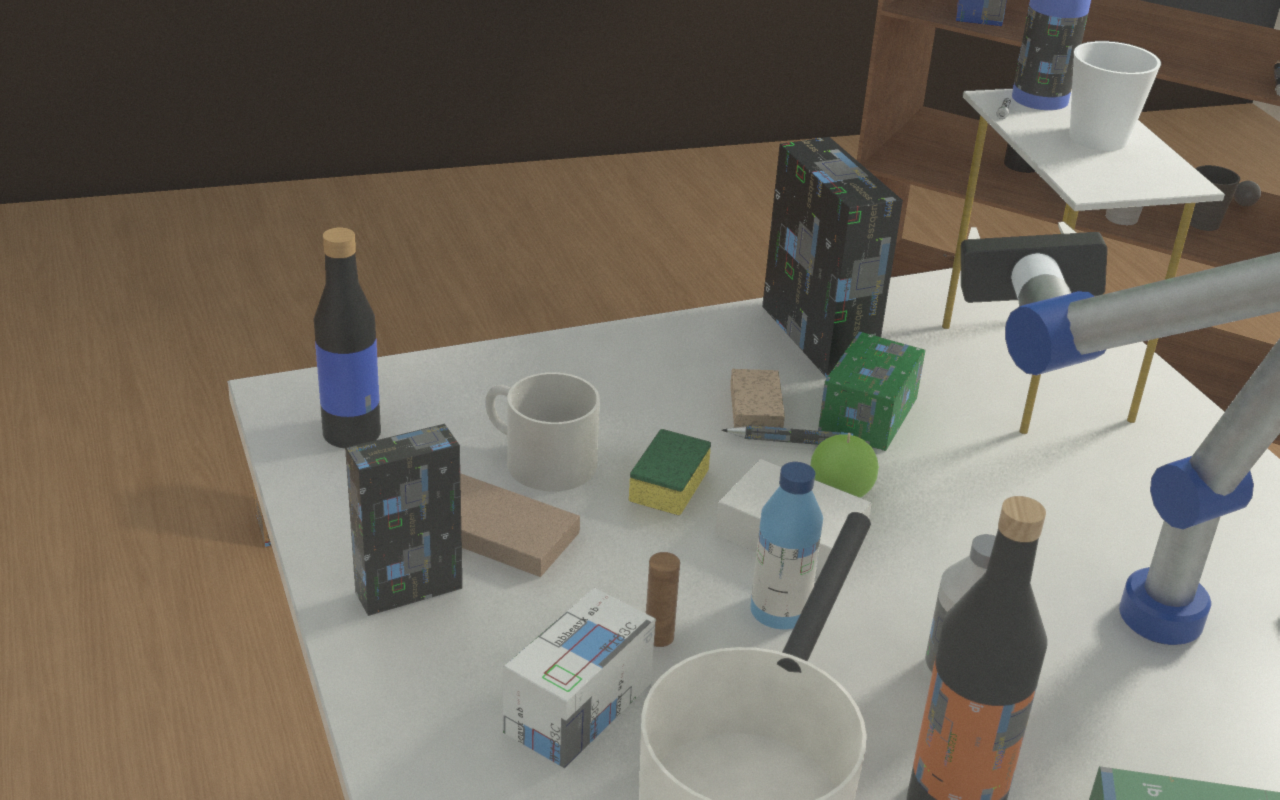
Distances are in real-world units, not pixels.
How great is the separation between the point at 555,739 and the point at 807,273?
699 mm

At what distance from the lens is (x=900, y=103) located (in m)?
2.583

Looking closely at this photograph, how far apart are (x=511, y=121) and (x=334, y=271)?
8.843ft

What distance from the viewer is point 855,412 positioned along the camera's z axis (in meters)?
1.646

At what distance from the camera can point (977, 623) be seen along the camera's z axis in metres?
1.122

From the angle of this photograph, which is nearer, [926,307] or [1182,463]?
[1182,463]

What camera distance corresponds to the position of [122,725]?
247.9 centimetres

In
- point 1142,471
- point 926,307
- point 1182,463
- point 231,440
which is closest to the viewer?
point 1182,463

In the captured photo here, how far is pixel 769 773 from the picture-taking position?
1.270 m

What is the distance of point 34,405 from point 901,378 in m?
2.140

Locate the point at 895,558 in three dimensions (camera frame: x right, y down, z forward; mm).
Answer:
(245, 152, 1509)

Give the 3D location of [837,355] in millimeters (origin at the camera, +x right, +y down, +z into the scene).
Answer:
(220, -49, 1752)

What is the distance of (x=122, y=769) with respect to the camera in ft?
7.890

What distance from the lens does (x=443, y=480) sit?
1.363 m

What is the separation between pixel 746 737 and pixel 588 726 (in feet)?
0.435

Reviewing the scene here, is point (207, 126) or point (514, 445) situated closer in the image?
point (514, 445)

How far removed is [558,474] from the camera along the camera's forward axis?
5.114ft
